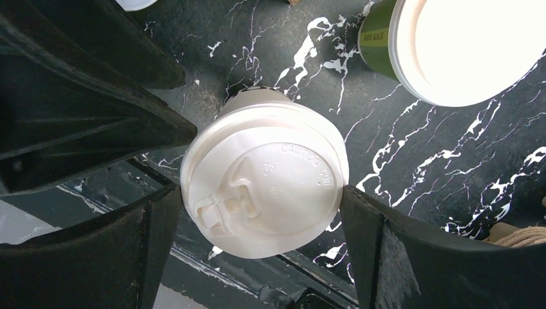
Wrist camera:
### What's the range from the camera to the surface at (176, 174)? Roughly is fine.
30 centimeters.

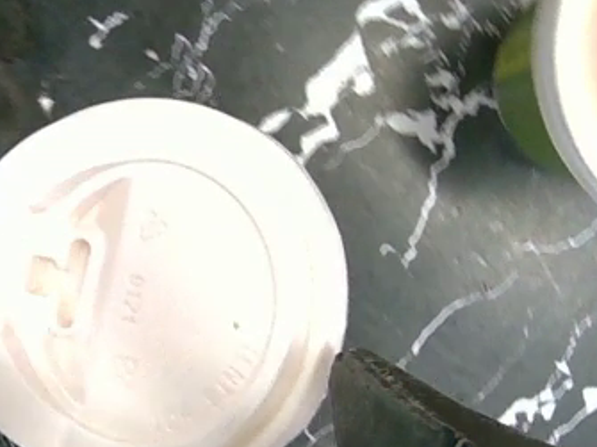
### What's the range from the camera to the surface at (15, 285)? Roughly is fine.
15 centimeters.

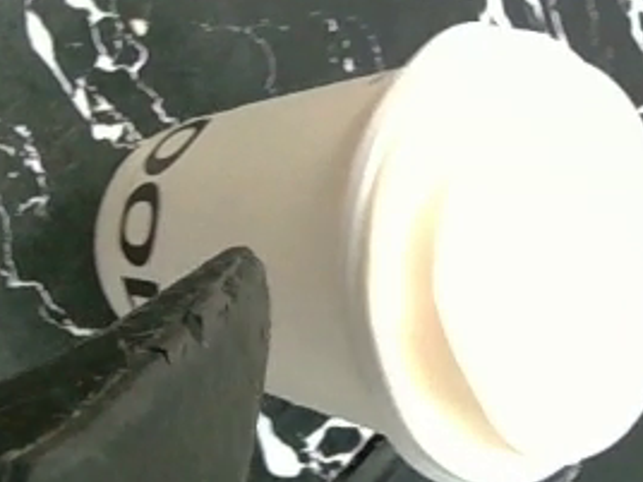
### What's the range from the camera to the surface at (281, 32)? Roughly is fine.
30 centimeters.

